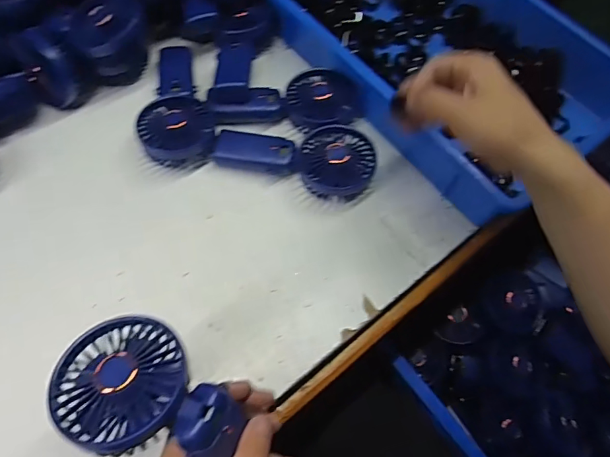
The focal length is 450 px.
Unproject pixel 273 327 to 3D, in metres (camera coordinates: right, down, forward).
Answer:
(-0.032, 0.097, 0.447)

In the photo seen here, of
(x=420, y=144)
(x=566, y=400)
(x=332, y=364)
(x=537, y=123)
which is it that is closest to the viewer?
(x=537, y=123)

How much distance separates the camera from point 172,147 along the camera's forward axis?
0.498 m

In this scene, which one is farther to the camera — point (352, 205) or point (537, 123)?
point (352, 205)

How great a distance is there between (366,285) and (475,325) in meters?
0.294

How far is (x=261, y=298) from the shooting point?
45.8 cm

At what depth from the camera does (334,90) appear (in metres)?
0.542

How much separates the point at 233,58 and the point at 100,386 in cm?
40.0

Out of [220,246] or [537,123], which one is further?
[220,246]

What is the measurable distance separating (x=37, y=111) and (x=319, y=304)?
1.347 feet

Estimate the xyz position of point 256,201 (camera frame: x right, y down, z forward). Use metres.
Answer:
(-0.055, -0.031, 0.501)

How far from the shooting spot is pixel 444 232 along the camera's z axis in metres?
0.498

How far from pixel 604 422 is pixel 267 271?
0.553 m

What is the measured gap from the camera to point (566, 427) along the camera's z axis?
64.9 centimetres

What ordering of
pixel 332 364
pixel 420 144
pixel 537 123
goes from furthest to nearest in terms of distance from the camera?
pixel 420 144, pixel 332 364, pixel 537 123

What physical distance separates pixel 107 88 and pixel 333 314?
0.407 m

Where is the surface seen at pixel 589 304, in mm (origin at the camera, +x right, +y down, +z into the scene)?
(231, 61, 371)

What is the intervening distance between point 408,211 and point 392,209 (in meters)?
0.018

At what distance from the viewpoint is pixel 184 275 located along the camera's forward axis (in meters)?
0.461

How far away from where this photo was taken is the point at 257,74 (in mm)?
598

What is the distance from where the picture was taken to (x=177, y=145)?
498mm

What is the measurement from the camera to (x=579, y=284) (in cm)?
37.3

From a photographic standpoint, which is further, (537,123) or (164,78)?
(164,78)
